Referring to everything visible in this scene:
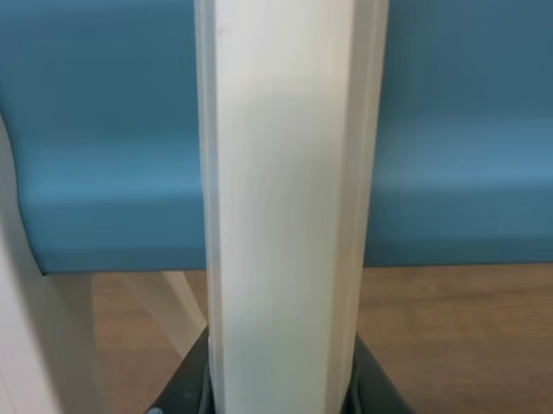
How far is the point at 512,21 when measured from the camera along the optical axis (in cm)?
6.5

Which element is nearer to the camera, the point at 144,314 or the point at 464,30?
the point at 464,30

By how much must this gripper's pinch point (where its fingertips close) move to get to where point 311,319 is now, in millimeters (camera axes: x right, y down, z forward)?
(6, -13, -39)

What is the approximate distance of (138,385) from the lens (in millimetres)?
293

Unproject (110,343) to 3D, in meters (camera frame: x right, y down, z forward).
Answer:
(-0.147, 0.120, 0.329)

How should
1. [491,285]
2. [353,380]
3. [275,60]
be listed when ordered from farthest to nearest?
[491,285] → [353,380] → [275,60]

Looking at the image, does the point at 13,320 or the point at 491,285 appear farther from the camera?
the point at 491,285

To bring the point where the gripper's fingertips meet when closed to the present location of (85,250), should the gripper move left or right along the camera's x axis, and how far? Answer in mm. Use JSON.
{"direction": "left", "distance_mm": 41}

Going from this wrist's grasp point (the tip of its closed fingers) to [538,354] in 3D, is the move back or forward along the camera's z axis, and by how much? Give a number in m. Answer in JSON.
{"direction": "forward", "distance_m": 0.191}

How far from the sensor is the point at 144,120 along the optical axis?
0.073 meters

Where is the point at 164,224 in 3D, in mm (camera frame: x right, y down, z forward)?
(-23, 4, 78)

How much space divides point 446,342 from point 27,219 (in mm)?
315

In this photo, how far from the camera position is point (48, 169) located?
0.254 ft

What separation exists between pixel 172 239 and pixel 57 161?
29 millimetres

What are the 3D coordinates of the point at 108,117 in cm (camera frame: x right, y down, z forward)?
(-3.3, -1.7, 7.3)

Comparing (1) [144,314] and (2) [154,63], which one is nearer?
(2) [154,63]

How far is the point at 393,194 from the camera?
7.4 cm

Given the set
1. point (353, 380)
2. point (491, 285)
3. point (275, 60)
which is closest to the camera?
point (275, 60)

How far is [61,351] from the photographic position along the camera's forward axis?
0.314ft

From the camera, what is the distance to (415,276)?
370mm

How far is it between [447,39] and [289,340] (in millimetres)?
58

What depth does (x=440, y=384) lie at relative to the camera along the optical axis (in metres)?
0.276

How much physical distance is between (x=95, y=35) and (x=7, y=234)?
4.5cm

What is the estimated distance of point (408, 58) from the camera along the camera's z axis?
6.7 cm

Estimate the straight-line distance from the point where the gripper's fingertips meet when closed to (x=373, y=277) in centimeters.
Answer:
29.3
